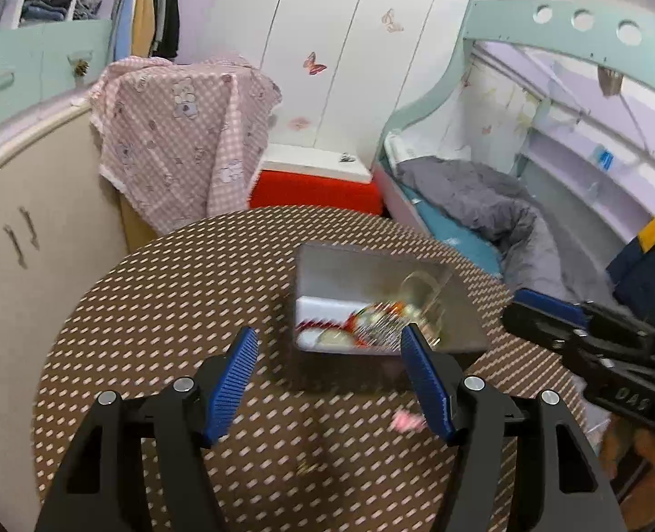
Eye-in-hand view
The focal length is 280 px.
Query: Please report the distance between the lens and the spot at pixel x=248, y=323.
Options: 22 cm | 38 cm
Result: 22 cm
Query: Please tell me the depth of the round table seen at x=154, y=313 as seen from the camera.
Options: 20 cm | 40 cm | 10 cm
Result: 20 cm
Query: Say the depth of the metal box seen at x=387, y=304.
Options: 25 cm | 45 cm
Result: 25 cm
